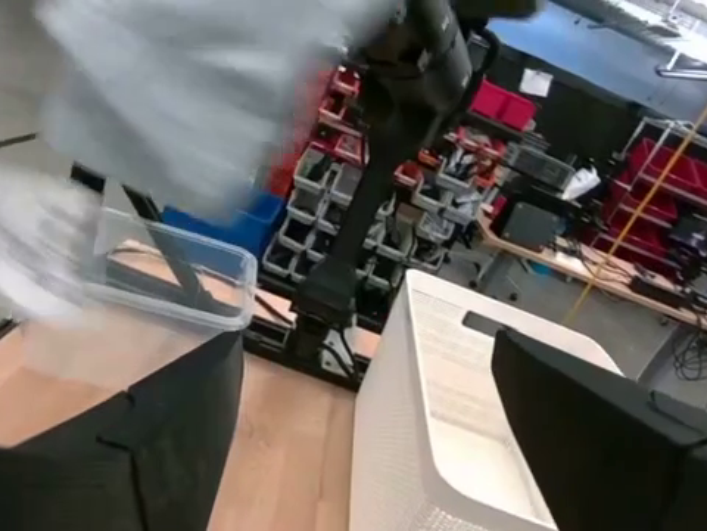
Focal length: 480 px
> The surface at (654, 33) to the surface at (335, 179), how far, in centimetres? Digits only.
377.8
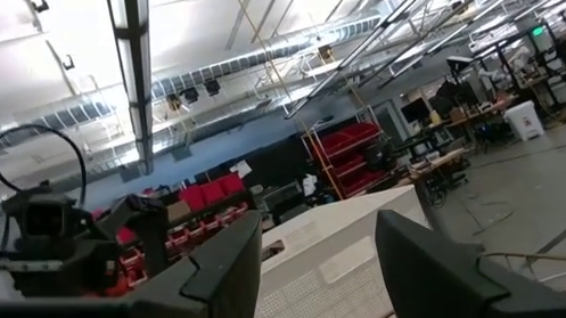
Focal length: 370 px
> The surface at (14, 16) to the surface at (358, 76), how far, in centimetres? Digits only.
414.4
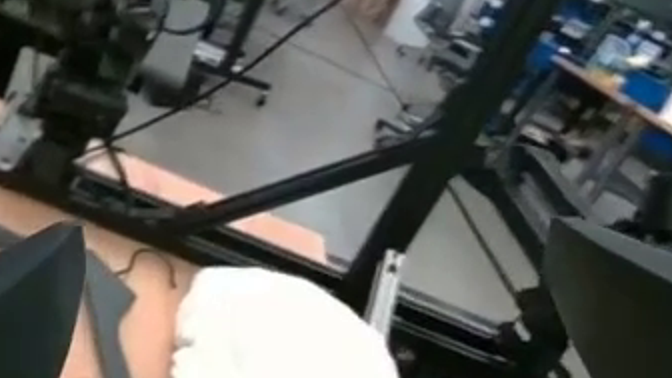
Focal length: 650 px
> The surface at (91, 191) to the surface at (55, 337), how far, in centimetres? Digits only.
62.5
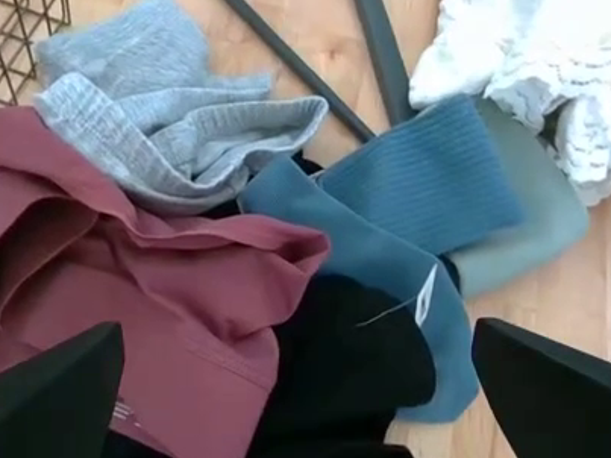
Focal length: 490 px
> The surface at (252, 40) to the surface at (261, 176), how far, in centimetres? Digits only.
16.1
